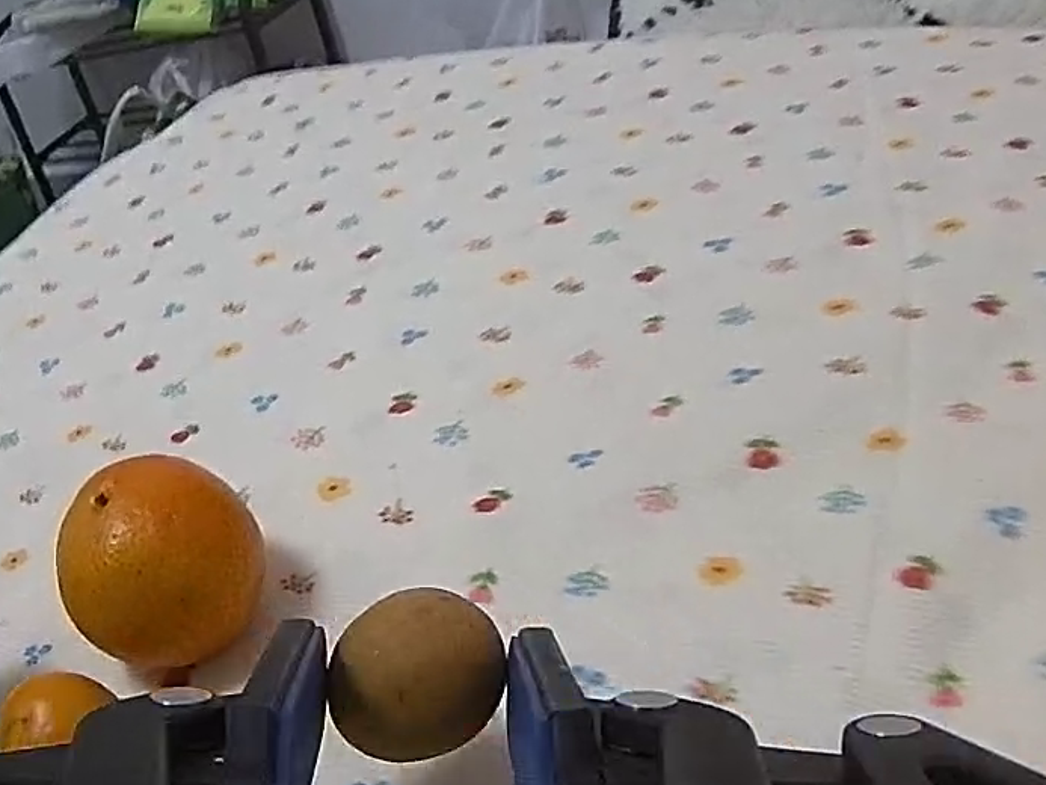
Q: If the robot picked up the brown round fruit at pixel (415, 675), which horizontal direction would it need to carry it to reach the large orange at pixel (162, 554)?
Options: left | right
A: left
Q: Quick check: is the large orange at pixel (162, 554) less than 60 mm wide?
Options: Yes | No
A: Yes
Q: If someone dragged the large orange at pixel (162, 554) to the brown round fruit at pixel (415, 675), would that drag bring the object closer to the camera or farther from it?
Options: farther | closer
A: closer
